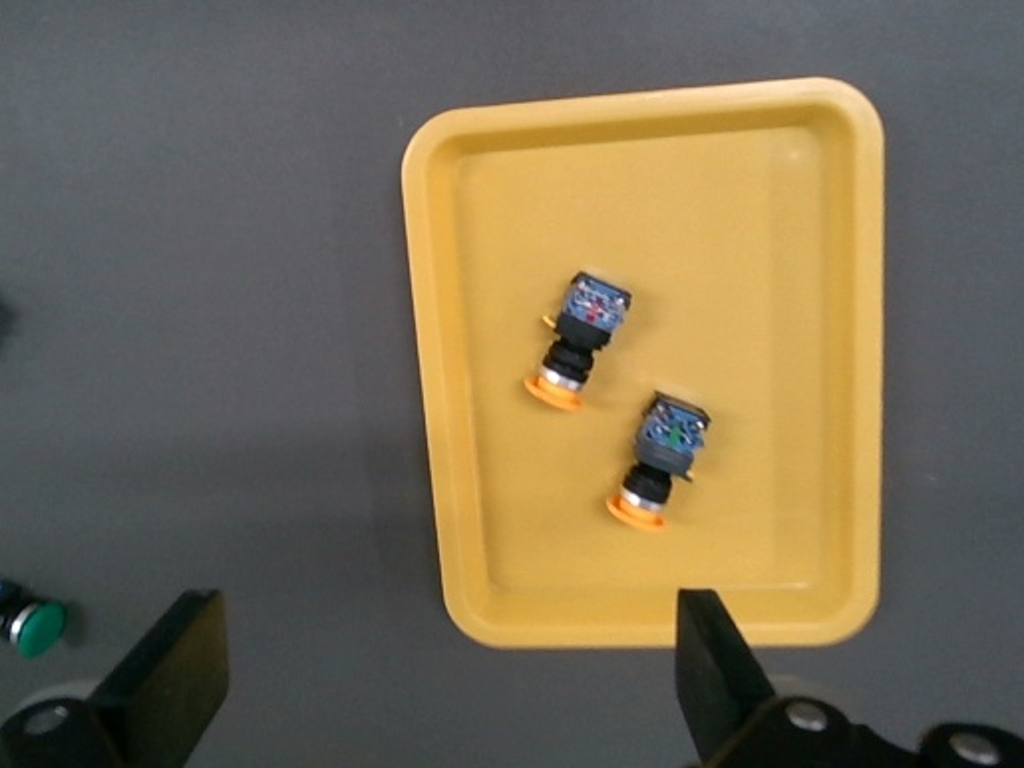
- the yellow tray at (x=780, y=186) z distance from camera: 44.5 cm.
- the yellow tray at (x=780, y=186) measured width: 26.6 cm.
